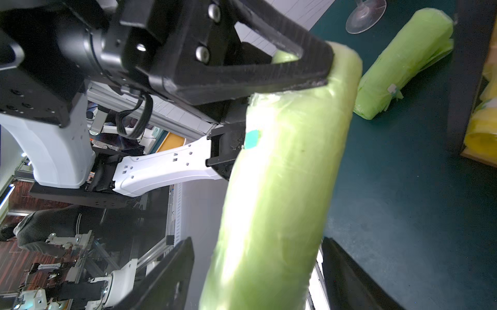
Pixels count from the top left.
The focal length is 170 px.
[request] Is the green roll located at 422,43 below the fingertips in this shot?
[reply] no
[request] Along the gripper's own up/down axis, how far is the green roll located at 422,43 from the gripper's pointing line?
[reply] up: 0.104m
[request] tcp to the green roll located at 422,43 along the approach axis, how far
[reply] 0.184m
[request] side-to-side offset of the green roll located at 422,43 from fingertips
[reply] right: 0.207m
